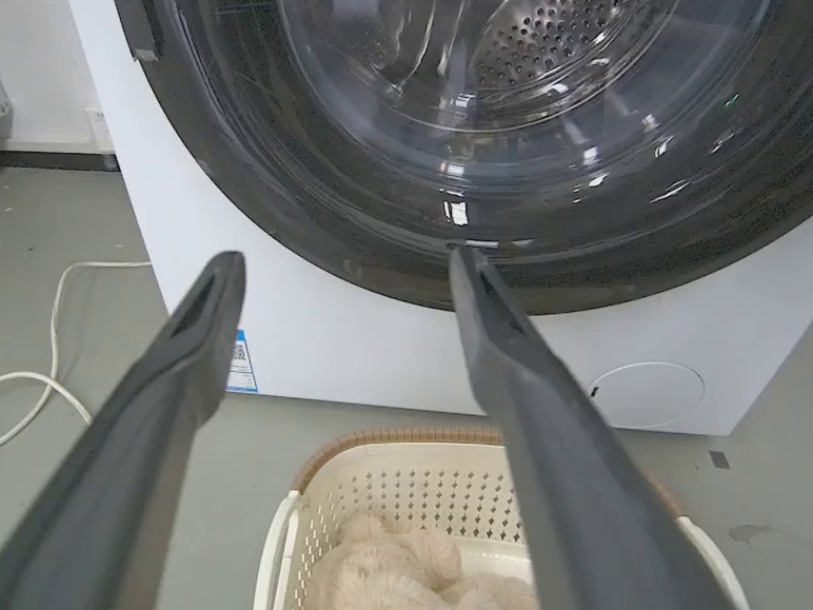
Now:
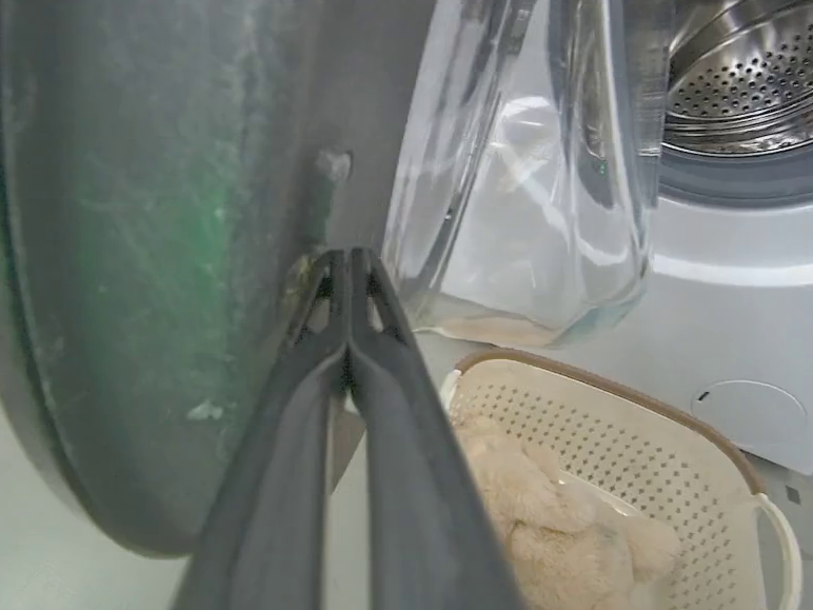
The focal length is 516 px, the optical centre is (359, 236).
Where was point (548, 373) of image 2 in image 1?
[411, 445]
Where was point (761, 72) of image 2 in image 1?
[551, 21]
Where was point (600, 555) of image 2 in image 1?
out of view
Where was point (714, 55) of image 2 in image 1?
[500, 14]
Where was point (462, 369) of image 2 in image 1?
[301, 486]
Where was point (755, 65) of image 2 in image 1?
[543, 16]
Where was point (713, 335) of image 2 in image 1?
[581, 329]
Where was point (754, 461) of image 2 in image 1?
[670, 436]
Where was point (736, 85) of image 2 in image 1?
[532, 42]
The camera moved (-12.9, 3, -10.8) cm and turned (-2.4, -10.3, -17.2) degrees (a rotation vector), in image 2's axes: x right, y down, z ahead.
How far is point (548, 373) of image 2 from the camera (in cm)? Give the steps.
Match in image 1: (411, 445)
Lens distortion: small
Corrected for the turn = (411, 445) rotated by (2.4, 10.3, 17.2) degrees = (442, 445)
Disparity in x = 442 − 548 = -106 px
Pixels from centre = 442 − 359 = 83 px
Depth = (focal length × move right − pixels from centre × move ahead) / disparity = (516 × (-12.9) − 83 × (-10.8)) / (-106) = (-6656.4 − (-896.4)) / (-106) = -5760 / (-106) = 54.3 cm
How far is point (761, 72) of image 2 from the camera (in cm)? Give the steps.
Match in image 1: (551, 21)
Lens distortion: too large to triangulate
Depth ≈ 67.8 cm
